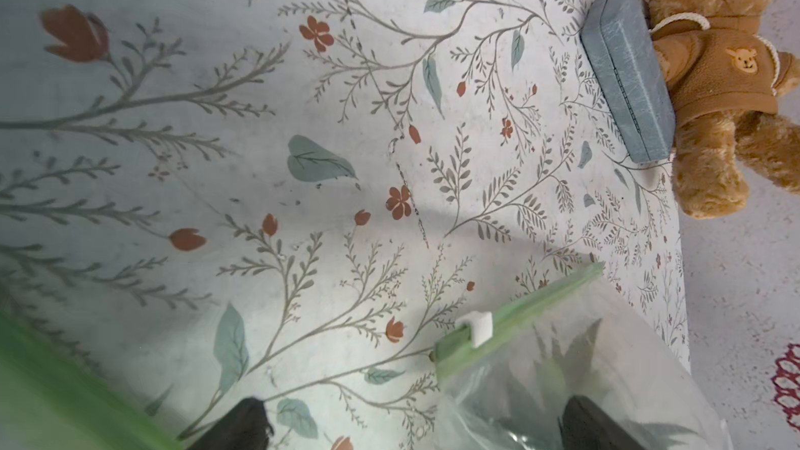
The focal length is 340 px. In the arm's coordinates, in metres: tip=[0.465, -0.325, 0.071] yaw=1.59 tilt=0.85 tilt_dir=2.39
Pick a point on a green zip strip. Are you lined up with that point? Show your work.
Green zip strip: pixel (455, 355)
Going straight down, the gripper lands at: (329, 362)
Offset right in the picture ~ 0.066 m
Offset up in the picture ~ -0.006 m, after correcting for the viewing angle (in raw pixels, the point is above the landing spot)
Picture right, in the arm's axes = (cos(yaw), sin(yaw)) = (cos(1.59), sin(1.59)) = (-0.019, 1.000)
Picture up, in the arm's axes = (-sin(yaw), cos(yaw)) = (-1.000, -0.019)
Move = offset right * picture right + offset up * picture up = 0.066 * (-0.019, 1.000) + (-0.006) * (-1.000, -0.019) = (0.005, 0.066) m
Goal = tip + move = (0.465, -0.325) + (0.005, 0.066) = (0.470, -0.259) m
Length of the move = sqrt(0.005**2 + 0.066**2) = 0.066 m
Lined up (within 0.02 m)? 0.066 >= 0.02, so no
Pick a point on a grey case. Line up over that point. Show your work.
Grey case: pixel (617, 41)
Going straight down, the gripper lands at: (329, 362)
Offset right in the picture ~ 0.245 m
Offset up in the picture ~ 0.218 m
Picture right, in the arm's axes = (cos(yaw), sin(yaw)) = (cos(1.59), sin(1.59)) = (-0.019, 1.000)
Picture up, in the arm's axes = (-sin(yaw), cos(yaw)) = (-1.000, -0.019)
Move = offset right * picture right + offset up * picture up = 0.245 * (-0.019, 1.000) + 0.218 * (-1.000, -0.019) = (-0.223, 0.241) m
Goal = tip + move = (0.465, -0.325) + (-0.223, 0.241) = (0.242, -0.084) m
Length of the move = sqrt((-0.223)**2 + 0.241**2) = 0.328 m
Lined up before moving (within 0.02 m)? 0.328 >= 0.02, so no
